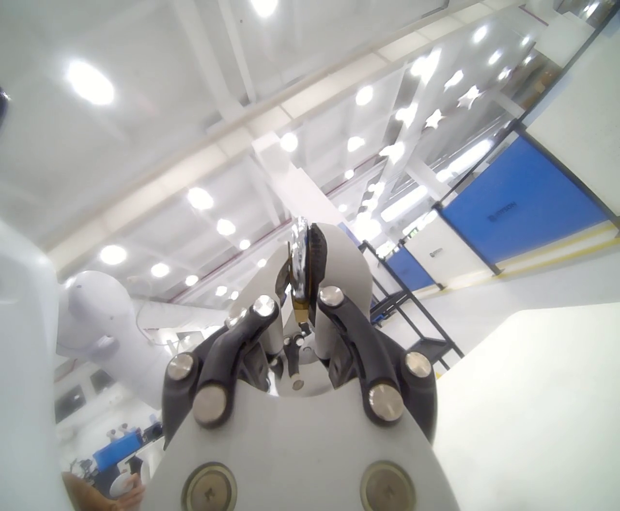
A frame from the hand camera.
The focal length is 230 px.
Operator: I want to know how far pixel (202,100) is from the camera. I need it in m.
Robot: 3.52 m.
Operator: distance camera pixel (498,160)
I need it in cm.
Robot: 201 cm.
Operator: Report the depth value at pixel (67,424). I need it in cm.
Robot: 400 cm.
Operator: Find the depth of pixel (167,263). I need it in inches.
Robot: 205 in.
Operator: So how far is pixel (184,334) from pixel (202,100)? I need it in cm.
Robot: 554 cm.
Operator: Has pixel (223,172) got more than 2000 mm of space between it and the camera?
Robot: Yes.
